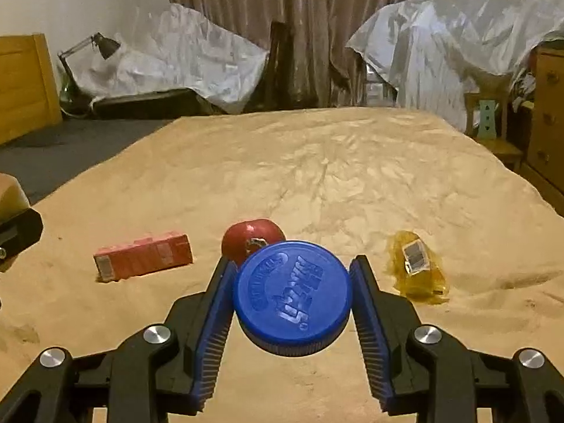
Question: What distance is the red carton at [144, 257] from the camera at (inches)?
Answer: ~16.3 inches

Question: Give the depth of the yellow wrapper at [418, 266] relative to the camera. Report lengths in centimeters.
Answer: ~35.8 centimeters

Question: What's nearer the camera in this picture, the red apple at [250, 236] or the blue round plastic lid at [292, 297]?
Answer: The blue round plastic lid

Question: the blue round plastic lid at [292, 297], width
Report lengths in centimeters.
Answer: ~3.5 centimeters

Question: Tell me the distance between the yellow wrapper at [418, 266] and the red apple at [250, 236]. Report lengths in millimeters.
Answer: ~187 millimeters

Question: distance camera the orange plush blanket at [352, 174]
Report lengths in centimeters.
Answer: ~74.6 centimeters

